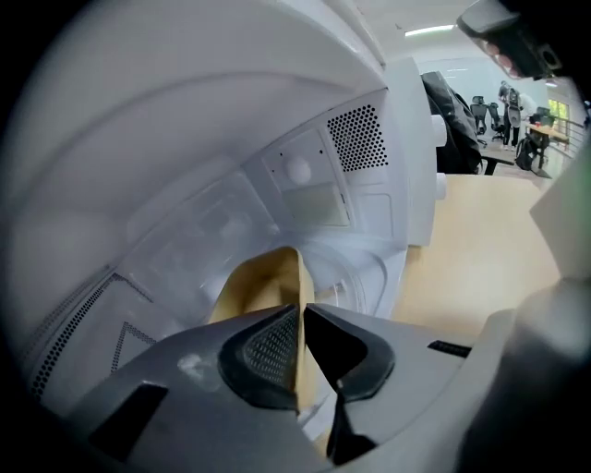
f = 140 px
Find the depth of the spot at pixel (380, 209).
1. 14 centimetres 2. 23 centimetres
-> 1. 14 centimetres
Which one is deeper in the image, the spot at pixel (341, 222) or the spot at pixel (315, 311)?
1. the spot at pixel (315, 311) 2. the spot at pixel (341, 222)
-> 2. the spot at pixel (341, 222)
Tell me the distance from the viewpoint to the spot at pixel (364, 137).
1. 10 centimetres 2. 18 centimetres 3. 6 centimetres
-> 1. 10 centimetres
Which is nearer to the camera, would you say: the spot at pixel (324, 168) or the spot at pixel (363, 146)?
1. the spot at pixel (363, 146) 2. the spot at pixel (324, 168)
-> 1. the spot at pixel (363, 146)
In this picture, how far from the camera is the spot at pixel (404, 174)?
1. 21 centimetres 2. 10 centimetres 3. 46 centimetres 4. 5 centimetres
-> 2. 10 centimetres
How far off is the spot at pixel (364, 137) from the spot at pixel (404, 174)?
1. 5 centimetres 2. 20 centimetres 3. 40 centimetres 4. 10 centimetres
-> 1. 5 centimetres
